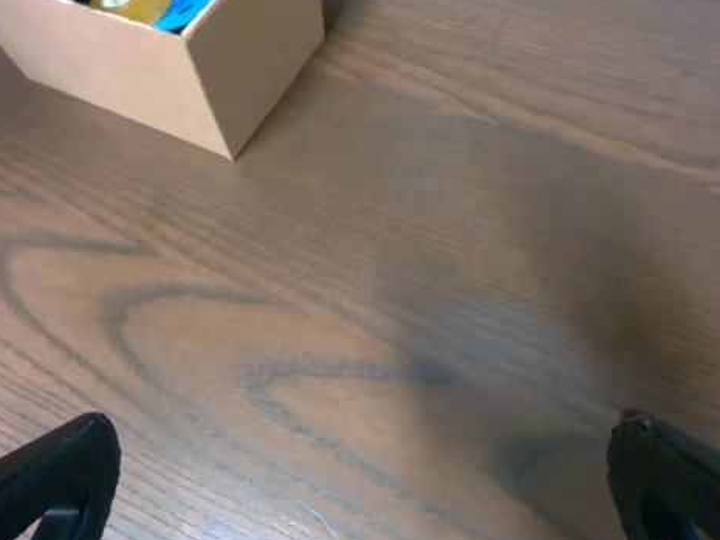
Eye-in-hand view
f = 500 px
Question: What depth would a depth sensor at the camera report for the surface at (335,401) (millimetres)?
Answer: 269 mm

Question: Need the camera-distance difference: the surface at (674,130) minus the surface at (246,446). I need it in millimetres.
Answer: 80 mm

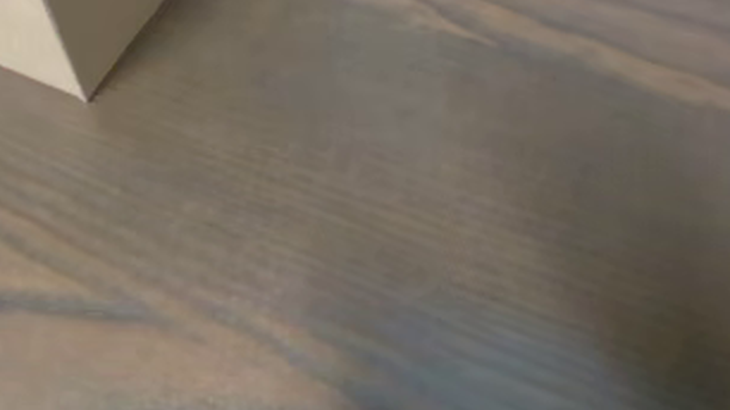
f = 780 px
Question: What depth would a depth sensor at the camera report for the surface at (363,361) (millimetres)?
Answer: 283 mm

Question: Need the camera-distance difference: the surface at (53,106) minus the surface at (390,389). I need it in millimetres.
Answer: 55 mm

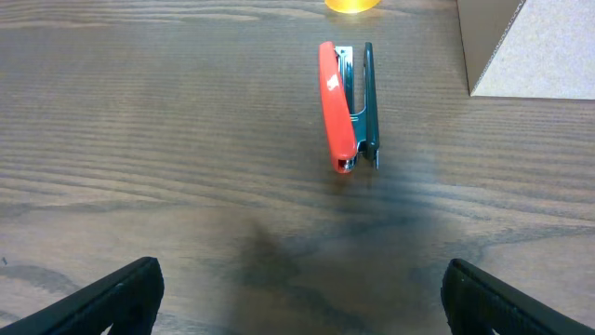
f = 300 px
Question: What depth would a depth sensor at the camera report for the surface at (476,129) (millimetres)?
Answer: 199 mm

